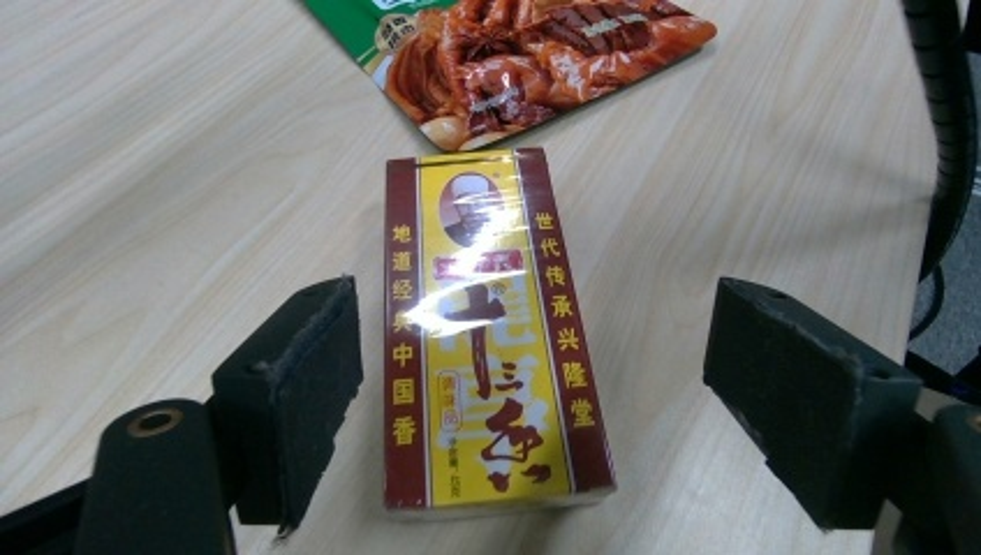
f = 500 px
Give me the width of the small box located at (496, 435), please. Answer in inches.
2.2
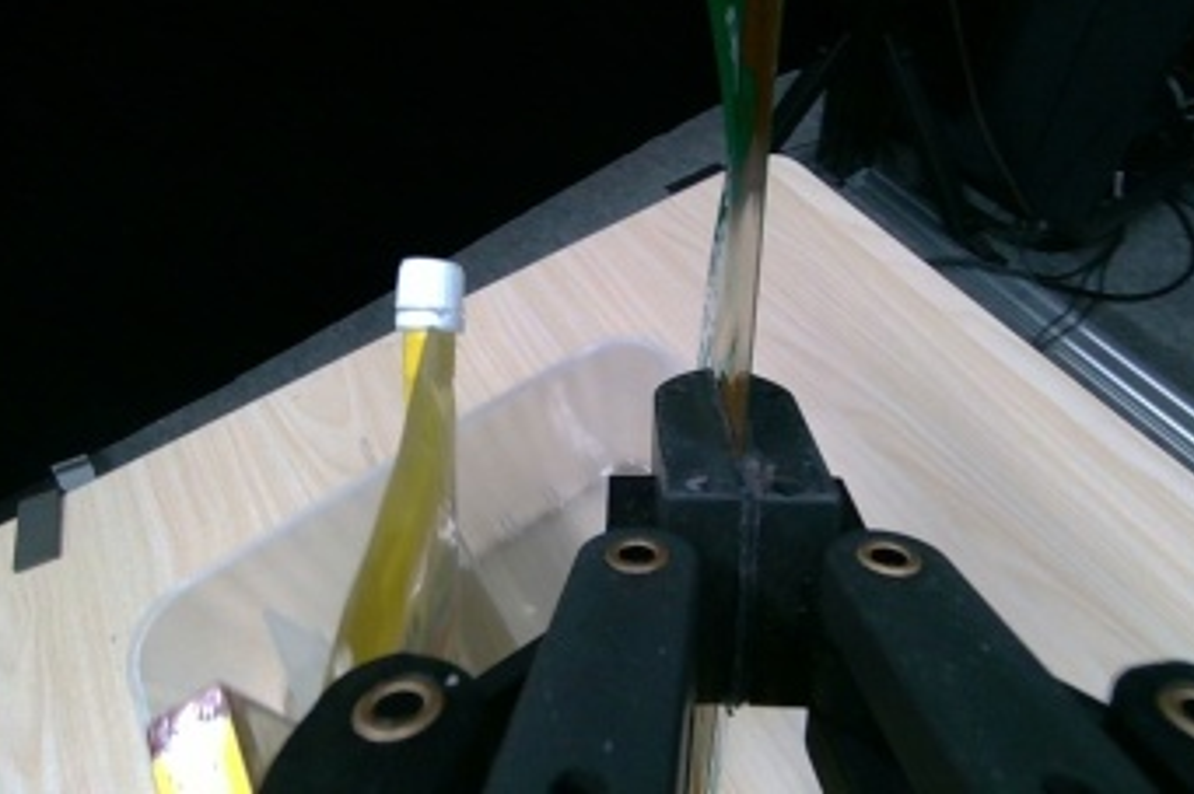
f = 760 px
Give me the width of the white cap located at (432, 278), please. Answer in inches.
0.7
